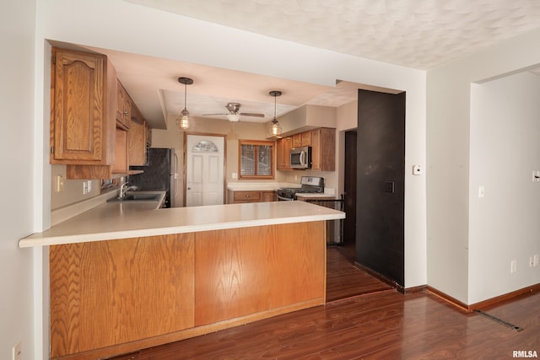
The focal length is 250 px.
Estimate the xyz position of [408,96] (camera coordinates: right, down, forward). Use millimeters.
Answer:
(1510, -909, 2707)

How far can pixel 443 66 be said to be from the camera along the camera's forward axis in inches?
102

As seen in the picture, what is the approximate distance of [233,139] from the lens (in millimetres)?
5832

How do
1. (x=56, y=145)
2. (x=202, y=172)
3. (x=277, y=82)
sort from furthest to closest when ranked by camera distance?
(x=202, y=172) > (x=277, y=82) > (x=56, y=145)

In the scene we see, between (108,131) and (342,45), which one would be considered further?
(342,45)

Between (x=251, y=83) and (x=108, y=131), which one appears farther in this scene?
(x=251, y=83)

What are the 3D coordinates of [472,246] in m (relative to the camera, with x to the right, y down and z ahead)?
(1.93, 0.64, 2.37)

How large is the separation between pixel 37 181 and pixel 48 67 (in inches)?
28.9

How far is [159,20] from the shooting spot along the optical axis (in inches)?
71.0

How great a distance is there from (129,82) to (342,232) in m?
3.85

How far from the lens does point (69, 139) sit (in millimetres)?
1665

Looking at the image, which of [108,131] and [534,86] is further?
[534,86]

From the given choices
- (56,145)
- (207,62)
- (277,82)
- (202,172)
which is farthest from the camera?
(202,172)

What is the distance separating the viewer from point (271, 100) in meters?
2.90

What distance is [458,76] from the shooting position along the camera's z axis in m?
2.44

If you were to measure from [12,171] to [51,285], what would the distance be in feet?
2.67

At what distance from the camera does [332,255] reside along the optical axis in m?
3.97

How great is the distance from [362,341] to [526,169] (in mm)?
2625

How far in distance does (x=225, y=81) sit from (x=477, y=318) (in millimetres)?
3133

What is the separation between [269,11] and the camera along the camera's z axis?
1771 millimetres

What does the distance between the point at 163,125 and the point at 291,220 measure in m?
3.58

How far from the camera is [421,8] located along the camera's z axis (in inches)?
67.0

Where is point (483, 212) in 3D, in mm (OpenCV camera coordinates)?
(2084, 321, 2424)
